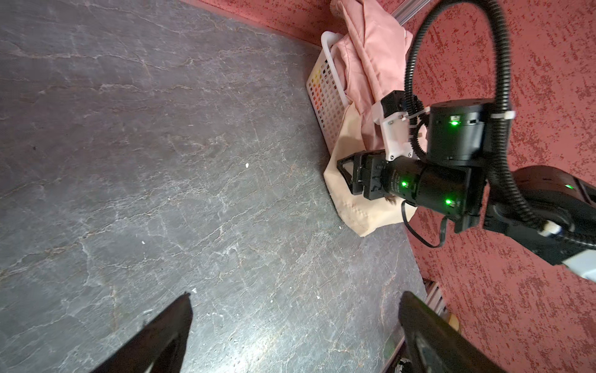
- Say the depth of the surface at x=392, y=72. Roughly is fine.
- 15 in
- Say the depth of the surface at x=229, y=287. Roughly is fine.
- 11 in
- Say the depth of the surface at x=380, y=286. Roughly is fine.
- 19 in
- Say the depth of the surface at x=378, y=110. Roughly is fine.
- 12 in
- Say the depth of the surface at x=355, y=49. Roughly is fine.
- 15 in
